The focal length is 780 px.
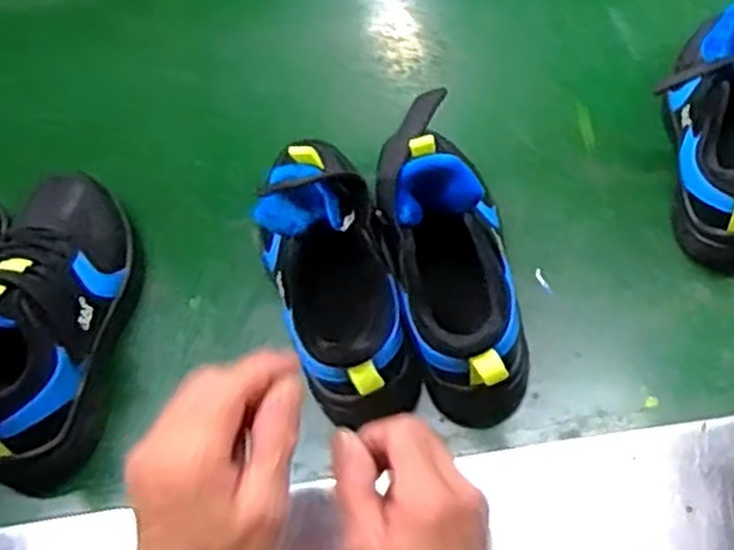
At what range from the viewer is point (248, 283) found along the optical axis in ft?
2.13

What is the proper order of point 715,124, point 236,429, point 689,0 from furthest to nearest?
point 689,0 → point 715,124 → point 236,429

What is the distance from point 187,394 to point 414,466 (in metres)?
0.12

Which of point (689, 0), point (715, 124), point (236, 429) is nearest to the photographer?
point (236, 429)

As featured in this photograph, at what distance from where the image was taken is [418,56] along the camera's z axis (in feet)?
2.34

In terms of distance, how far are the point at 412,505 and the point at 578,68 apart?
440 mm

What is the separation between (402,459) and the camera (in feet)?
1.38

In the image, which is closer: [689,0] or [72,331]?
[72,331]

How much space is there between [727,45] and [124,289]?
49.0 centimetres

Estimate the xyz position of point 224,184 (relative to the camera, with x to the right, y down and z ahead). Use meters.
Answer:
(-0.119, -0.078, 0.706)

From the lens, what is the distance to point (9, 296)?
552mm

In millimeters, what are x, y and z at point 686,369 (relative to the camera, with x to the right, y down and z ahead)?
(237, 70, 552)

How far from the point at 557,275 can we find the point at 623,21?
272 mm

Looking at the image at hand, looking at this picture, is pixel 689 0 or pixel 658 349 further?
pixel 689 0

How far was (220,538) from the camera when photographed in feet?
1.26

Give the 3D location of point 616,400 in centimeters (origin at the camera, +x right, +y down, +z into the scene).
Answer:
(18.2, 9.1, 55.0)

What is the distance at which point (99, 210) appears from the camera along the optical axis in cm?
63.6

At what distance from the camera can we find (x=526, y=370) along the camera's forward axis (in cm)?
56.9

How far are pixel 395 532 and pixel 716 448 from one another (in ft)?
0.75

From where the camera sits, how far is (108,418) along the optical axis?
59.9 centimetres

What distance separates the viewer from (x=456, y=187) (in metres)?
0.52

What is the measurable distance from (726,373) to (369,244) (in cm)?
27.8
